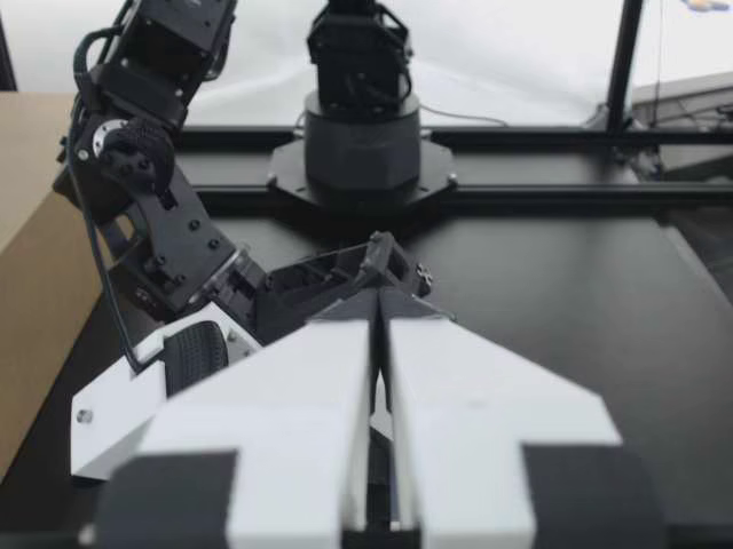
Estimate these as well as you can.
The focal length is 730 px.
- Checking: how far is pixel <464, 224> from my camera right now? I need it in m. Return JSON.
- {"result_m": 0.724}
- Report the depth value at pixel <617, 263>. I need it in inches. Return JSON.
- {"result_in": 26.3}
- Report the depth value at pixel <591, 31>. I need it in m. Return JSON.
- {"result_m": 0.876}
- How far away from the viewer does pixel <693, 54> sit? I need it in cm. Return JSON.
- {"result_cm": 115.6}
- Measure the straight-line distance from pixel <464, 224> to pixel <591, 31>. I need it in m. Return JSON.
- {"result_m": 0.332}
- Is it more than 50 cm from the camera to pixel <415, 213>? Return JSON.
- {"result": true}
